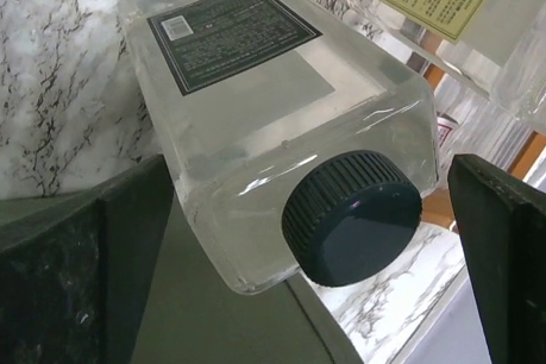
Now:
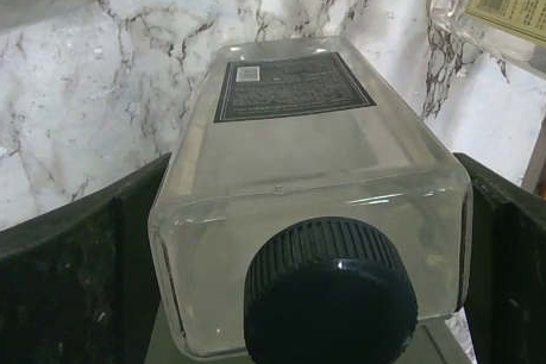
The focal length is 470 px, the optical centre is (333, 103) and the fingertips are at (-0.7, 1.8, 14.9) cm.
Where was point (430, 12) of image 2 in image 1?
out of view
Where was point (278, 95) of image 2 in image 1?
[224, 46]
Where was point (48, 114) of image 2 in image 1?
out of view
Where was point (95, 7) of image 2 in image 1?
out of view
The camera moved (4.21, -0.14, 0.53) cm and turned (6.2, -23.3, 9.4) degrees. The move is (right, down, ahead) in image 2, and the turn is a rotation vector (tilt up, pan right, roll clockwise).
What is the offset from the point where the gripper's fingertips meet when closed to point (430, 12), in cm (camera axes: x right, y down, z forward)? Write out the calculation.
Match in image 1: out of view, so can't triangulate
Depth by eye ≈ 25.3 cm
Right of the camera = (x − centre x) × depth / focal length = (430 − 333) × 25.3 / 470 = 5.2 cm
Down from the camera = (y − centre y) × depth / focal length = (12 − 103) × 25.3 / 470 = -4.9 cm
Offset = (right, down, depth) − fingertips = (5.2, -4.9, 25.3) − (-0.7, 1.8, 14.9) = (5.9, -6.7, 10.4) cm
Between the fingers? no
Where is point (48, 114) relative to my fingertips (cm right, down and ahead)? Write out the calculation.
Match in image 1: out of view, so can't triangulate
Depth by eye ≈ 24.4 cm
Right of the camera ≈ -15.0 cm
Down from the camera ≈ 0.6 cm
Offset = (right, down, depth) − fingertips = (-15.0, 0.6, 24.4) − (-0.7, 1.8, 14.9) = (-14.3, -1.2, 9.5) cm
Between the fingers? no
